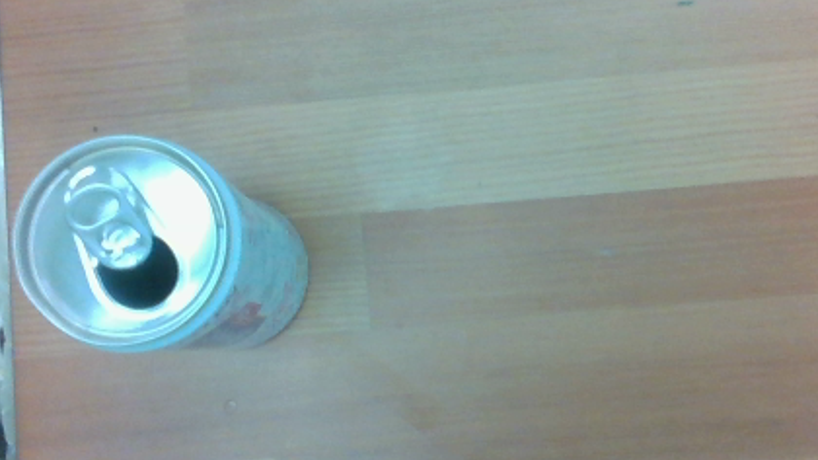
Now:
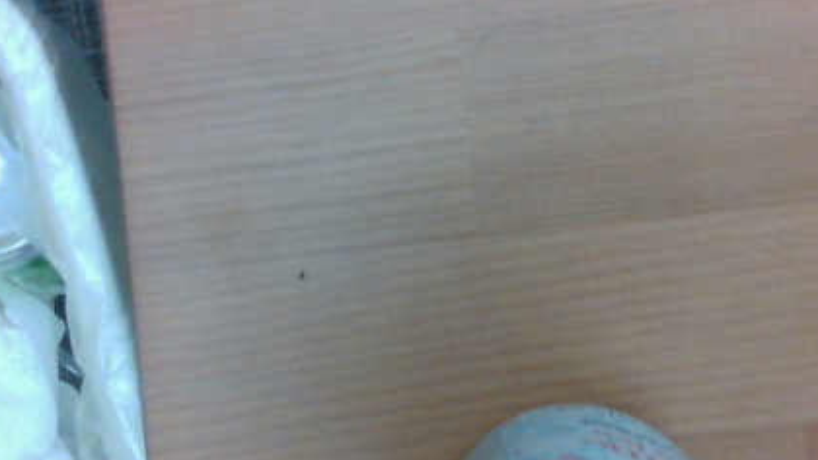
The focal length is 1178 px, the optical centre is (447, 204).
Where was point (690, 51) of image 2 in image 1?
[306, 16]
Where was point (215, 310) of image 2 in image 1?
[48, 147]
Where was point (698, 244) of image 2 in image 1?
[307, 117]
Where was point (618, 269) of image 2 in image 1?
[264, 130]
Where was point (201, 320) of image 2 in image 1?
[40, 152]
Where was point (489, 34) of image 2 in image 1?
[200, 4]
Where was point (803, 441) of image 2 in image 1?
[360, 223]
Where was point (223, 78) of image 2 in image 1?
[58, 25]
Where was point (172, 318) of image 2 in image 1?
[25, 150]
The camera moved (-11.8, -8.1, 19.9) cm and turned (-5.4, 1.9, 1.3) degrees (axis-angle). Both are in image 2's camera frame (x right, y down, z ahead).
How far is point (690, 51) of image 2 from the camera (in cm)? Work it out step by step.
In image 1: (306, 16)
Lens distortion: small
Corrected for the turn = (306, 16) rotated by (5.4, -1.9, -1.3) degrees = (257, -97)
Shift in x = 257 − 690 = -433 px
Pixels from centre = 257 − 447 = -190 px
Depth = (focal length × move right − pixels from centre × move ahead) / shift = (1178 × (-11.8) − (-190) × 19.9) / (-433) = (-13900.4 − (-3781)) / (-433) = -10119.4 / (-433) = 23.4 cm
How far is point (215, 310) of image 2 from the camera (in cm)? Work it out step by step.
In image 1: (48, 147)
Lens distortion: small
Corrected for the turn = (48, 147) rotated by (5.4, -1.9, -1.3) degrees = (-2, 43)
Shift in y = 43 − 310 = -267 px
Pixels from centre = 43 − 204 = -161 px
Depth = (focal length × move down − pixels from centre × move ahead) / shift = (1178 × (-8.1) − (-161) × 19.9) / (-267) = (-9541.8 − (-3203.9)) / (-267) = -6337.9 / (-267) = 23.7 cm
